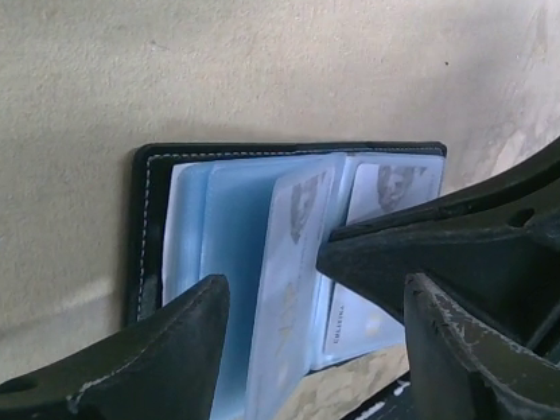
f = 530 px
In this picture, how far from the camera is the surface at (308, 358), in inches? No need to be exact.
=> 9 inches
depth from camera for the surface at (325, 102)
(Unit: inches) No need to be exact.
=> 8 inches
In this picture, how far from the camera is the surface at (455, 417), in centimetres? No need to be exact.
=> 8 centimetres
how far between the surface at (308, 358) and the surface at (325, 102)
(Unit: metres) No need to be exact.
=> 0.10 metres
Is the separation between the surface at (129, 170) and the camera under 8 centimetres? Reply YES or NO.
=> NO
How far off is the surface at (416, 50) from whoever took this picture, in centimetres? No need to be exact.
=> 22 centimetres
